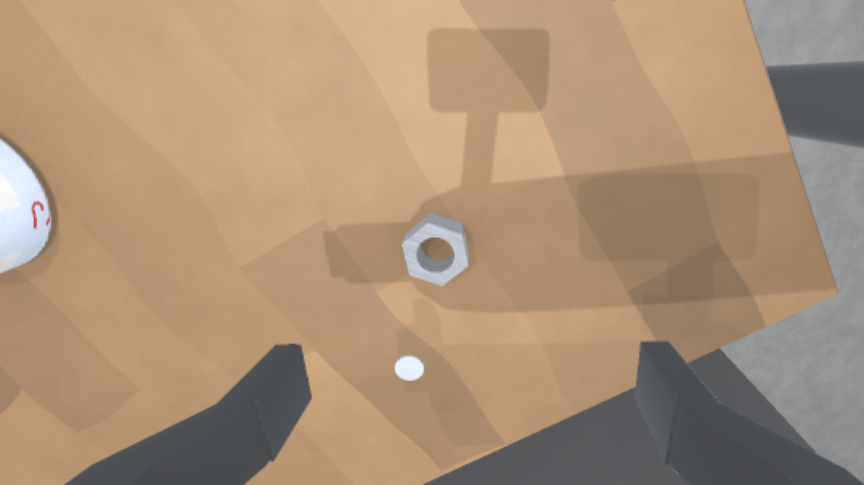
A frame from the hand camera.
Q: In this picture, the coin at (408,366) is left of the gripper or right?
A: left
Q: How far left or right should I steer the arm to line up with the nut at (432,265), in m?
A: 0.027 meters to the left
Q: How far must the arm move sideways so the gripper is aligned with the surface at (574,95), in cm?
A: 4.6 centimeters to the right
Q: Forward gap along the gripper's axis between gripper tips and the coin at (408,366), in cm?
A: approximately 11.2 centimeters
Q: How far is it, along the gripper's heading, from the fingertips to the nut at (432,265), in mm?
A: approximately 104 millimeters
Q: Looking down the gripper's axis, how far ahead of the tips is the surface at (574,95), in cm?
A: approximately 11.5 centimeters
